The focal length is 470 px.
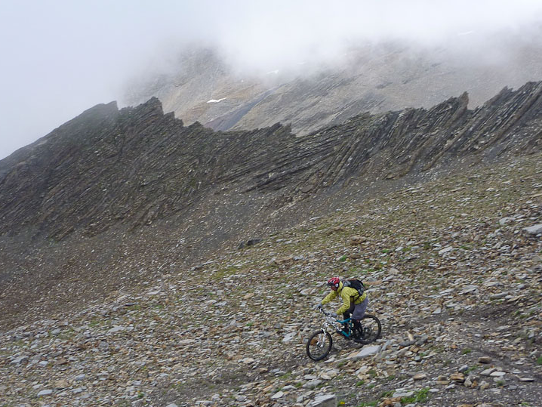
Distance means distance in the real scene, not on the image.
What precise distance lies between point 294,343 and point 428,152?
27512mm

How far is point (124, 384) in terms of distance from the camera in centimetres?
1590

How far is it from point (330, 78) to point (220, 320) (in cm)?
5846

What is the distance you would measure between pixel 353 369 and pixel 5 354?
1734cm

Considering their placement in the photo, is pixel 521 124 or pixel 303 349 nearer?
pixel 303 349

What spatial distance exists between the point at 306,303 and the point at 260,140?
32532mm

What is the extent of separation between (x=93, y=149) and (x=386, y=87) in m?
38.4

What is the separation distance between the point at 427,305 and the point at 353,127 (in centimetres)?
3276

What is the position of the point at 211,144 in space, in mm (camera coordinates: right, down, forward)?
(-6457, -6415, 51016)

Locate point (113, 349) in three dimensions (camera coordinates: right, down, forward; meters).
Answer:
(-6.62, 6.13, 19.76)

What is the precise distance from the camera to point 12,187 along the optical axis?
162 ft

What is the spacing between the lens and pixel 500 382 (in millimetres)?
9161

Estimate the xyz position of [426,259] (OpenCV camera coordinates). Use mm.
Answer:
(6663, 2386, 20324)

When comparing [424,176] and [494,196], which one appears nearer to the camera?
[494,196]

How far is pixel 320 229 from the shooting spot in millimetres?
30550

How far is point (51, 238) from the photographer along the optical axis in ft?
139

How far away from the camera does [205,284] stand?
25.7 m

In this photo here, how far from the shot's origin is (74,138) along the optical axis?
54.7 meters

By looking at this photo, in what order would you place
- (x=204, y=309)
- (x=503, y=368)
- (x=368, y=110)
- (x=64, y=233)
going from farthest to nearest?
(x=368, y=110)
(x=64, y=233)
(x=204, y=309)
(x=503, y=368)

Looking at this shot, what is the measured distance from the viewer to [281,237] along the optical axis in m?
31.4

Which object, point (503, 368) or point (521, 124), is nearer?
point (503, 368)

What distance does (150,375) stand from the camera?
53.2ft

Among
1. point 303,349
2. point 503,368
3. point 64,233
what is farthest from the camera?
point 64,233
